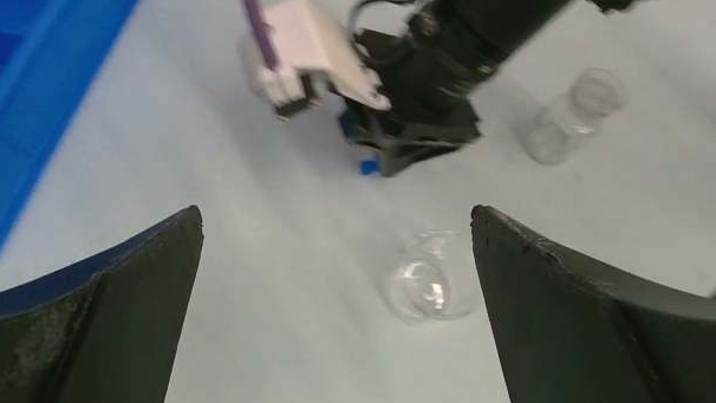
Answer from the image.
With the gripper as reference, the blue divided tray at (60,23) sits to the left.
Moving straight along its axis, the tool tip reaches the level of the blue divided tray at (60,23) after 22.7 centimeters.
